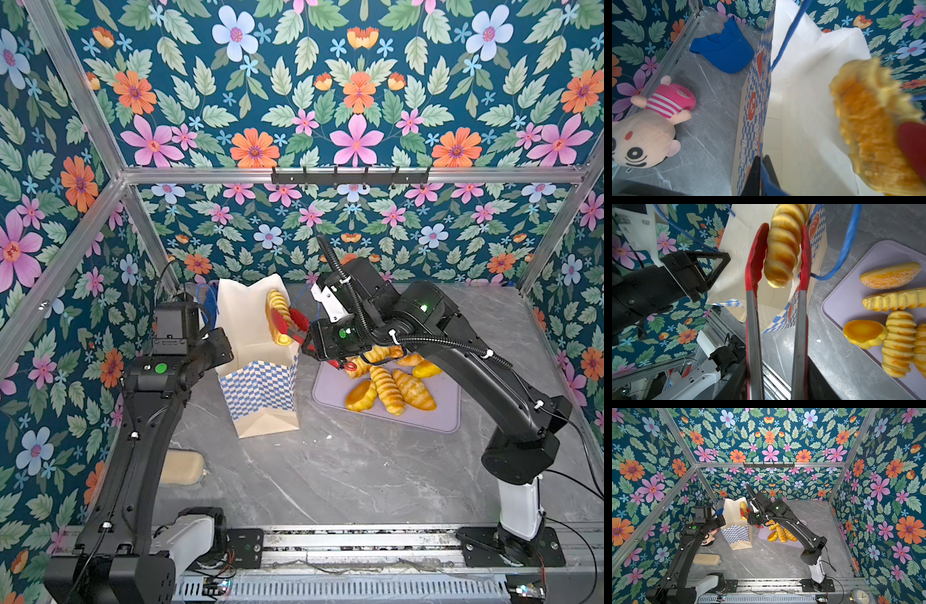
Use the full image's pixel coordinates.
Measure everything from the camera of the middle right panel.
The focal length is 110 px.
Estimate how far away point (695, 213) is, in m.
0.41
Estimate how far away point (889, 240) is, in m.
0.32
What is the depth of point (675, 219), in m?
0.38
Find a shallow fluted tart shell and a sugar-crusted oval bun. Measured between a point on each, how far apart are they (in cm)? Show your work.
Shallow fluted tart shell: at (863, 333), depth ≈ 28.2 cm
Sugar-crusted oval bun: at (890, 275), depth ≈ 26.3 cm
Gap in the image plane ≈ 14.5 cm
Depth gap = 28.2 - 26.3 = 1.9 cm
Straight-line distance = √(gap in the image plane² + depth gap²) = √(14.5² + 1.9²) = 14.6 cm
